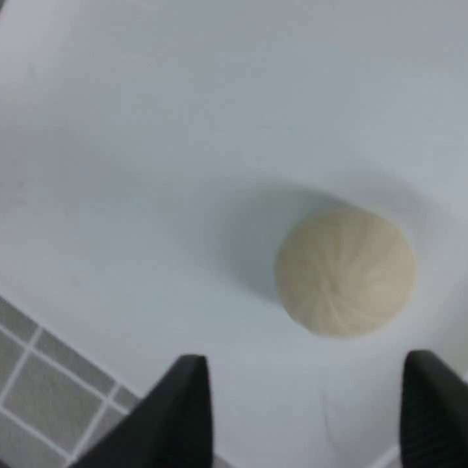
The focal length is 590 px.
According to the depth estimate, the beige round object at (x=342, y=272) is 20.7 cm from the camera.
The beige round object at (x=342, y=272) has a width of 5.1 cm.
